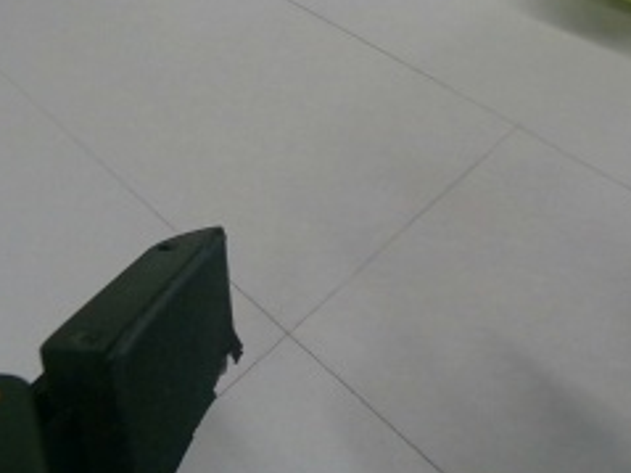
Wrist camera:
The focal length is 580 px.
[request] What's the camera's distance to the point at (154, 101)? Answer in a sentence.
[reply] The picture puts the point at (154, 101) at a depth of 19 cm.
[request] Say the depth of the point at (294, 85). Answer in a sentence.
[reply] The point at (294, 85) appears at a camera distance of 19 cm.
[request] Find the distance between the point at (201, 117) and the point at (283, 252). Answer in a sentence.
[reply] A string stretched from the point at (201, 117) to the point at (283, 252) would measure 6 cm.
[request] From this vantage point, how far off is the point at (434, 186)? Answer in a sentence.
[reply] From the viewpoint of this photo, the point at (434, 186) is 16 cm away.
[request] If you measured from the camera, would the point at (209, 257) or the point at (283, 252) be closer? Answer in a sentence.
[reply] Looking at the point at (209, 257) and the point at (283, 252), what sits nearer the lens is the point at (209, 257).
[request] Can you see whether the point at (35, 54) or the point at (201, 117) is farther from the camera? Answer in a sentence.
[reply] Between the point at (35, 54) and the point at (201, 117), the more distant from the lens is the point at (35, 54).
[request] I need the actual distance from the point at (434, 186) to the point at (209, 257), not the on-screen one. Answer in a sentence.
[reply] Going straight from the point at (434, 186) to the point at (209, 257) covers 8 cm.
